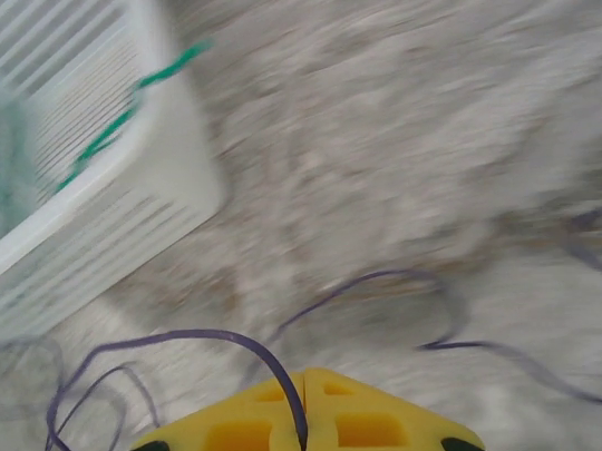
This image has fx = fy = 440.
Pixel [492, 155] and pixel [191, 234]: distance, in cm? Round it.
19
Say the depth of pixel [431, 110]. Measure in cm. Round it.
24
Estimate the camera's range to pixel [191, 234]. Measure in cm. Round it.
29
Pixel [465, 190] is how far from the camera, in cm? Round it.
21
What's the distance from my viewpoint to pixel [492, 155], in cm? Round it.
21
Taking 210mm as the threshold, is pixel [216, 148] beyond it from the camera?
Yes
